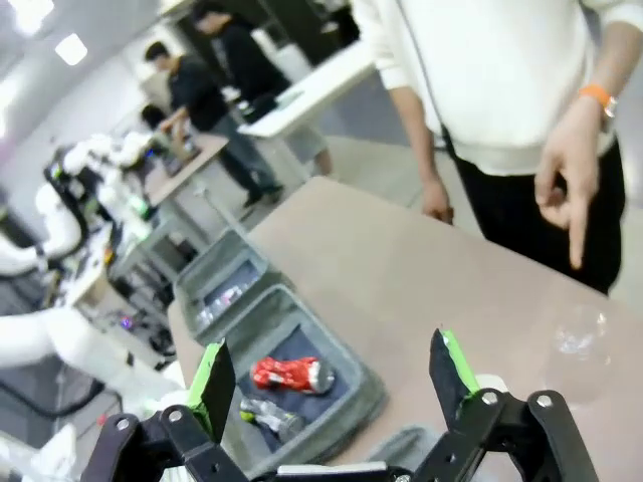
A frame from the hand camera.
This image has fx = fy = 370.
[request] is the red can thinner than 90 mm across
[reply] yep
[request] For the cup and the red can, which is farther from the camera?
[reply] red can
